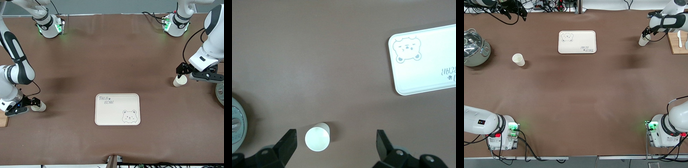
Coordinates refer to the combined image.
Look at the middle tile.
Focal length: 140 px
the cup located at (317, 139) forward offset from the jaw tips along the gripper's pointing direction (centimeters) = 24.6
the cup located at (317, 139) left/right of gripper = left
